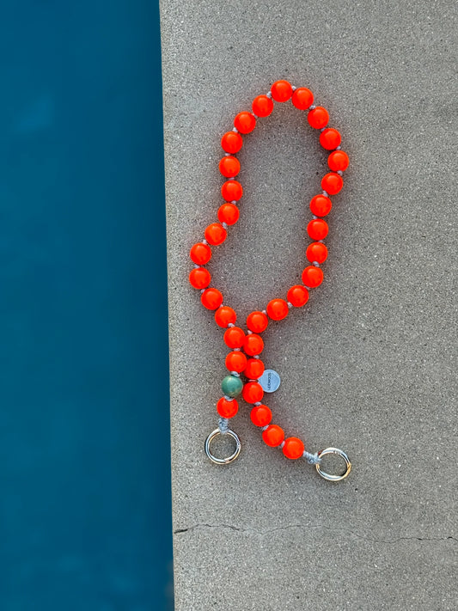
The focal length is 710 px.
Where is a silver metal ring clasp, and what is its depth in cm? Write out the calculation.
Pixel: (232, 455)
Endpoints: (205, 445), (241, 449)
Span in the image = sqrt((241 - 205)^2 + (449 - 445)^2) = 36 px
Actual span: about 3.0 cm
Distance = focal length * actual span / span in the image = 710 * 3.0 / 36 = 59.2 cm
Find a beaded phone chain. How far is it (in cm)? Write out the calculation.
Pixel: (275, 308)
Endpoints: (234, 459), (282, 81)
Span in the image = sqrt((282 - 234)^2 + (459 - 81)^2) = 381 px
Actual span: about 31.4 cm
Distance = focal length * actual span / span in the image = 710 * 31.4 / 381 = 58.5 cm
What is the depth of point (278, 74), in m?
0.598
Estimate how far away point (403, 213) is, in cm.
60.0
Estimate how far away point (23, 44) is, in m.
0.642
